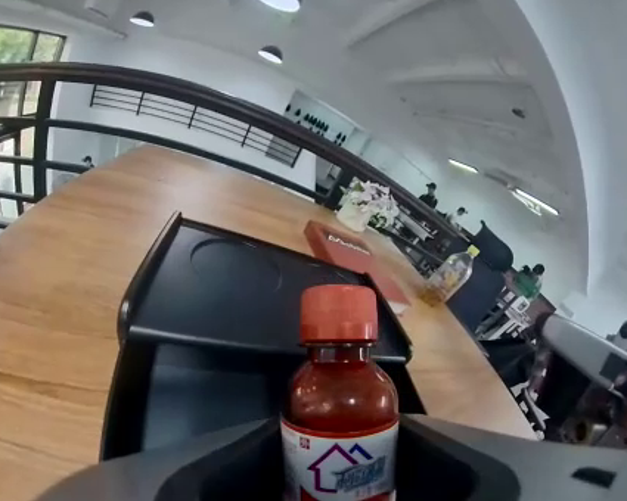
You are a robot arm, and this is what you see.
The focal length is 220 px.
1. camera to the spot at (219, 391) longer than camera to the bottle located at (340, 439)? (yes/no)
yes
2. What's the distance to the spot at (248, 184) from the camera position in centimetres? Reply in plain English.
The spot at (248, 184) has a depth from the camera of 66.6 centimetres.
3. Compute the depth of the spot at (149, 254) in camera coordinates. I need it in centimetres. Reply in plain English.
The scene depth at the spot at (149, 254) is 14.4 centimetres.
